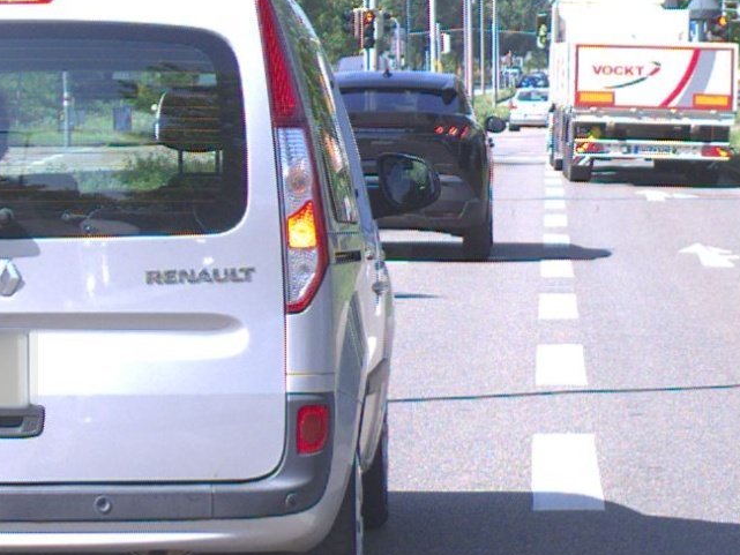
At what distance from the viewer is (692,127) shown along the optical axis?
62.1 meters

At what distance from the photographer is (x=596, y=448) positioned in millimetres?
16177

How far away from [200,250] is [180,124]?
5.86 feet

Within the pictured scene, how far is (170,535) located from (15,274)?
2.35 feet

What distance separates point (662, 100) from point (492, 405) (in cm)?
4213

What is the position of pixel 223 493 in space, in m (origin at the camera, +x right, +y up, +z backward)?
(-0.35, -0.51, -9.41)

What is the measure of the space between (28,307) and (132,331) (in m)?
0.25

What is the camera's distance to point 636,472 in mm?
15220

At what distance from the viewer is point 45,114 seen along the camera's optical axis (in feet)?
30.5

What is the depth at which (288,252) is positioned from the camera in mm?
9416

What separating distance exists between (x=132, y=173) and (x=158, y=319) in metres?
0.49

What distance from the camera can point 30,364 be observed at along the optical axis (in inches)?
370

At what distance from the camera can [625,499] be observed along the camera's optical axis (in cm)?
1432

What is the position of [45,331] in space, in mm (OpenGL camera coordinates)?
(-768, -128, -9390)

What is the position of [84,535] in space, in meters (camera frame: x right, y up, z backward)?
(-0.67, -0.60, -9.36)

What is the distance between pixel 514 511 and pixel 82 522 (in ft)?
15.3

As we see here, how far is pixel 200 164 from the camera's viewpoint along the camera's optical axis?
30.9ft

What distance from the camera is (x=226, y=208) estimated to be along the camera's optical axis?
9.46 meters
